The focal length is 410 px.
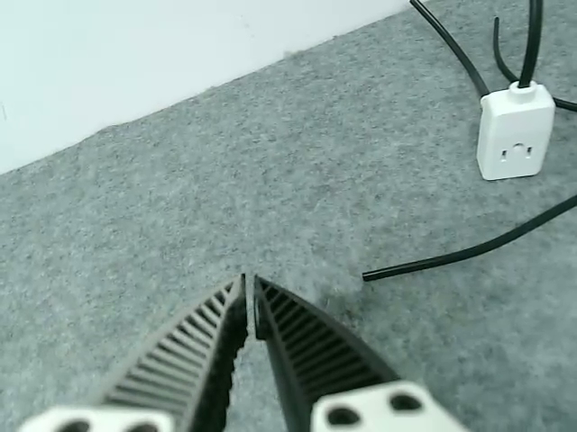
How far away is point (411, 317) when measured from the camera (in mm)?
199

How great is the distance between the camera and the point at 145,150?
13.78 inches

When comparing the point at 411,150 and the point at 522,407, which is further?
the point at 411,150

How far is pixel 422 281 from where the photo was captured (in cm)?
20.9

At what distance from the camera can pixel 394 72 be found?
12.88 inches

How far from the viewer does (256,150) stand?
1.022 feet

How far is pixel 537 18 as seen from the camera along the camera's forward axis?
0.575 ft

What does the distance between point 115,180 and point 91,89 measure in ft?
0.300

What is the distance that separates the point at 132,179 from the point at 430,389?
0.864 feet

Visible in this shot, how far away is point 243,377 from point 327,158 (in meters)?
0.155

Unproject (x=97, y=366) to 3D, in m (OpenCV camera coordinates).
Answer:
(-0.106, 0.084, 0.228)

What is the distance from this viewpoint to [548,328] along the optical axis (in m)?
0.180

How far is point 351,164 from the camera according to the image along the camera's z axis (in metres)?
0.276

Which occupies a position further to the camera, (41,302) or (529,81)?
(41,302)

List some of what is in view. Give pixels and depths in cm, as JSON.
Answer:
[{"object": "white cube socket", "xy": [514, 145], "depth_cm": 21.6}]

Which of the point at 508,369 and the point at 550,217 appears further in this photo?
the point at 550,217

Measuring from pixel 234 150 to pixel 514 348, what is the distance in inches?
8.91

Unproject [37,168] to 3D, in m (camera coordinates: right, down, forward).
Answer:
(-0.230, -0.044, 0.377)
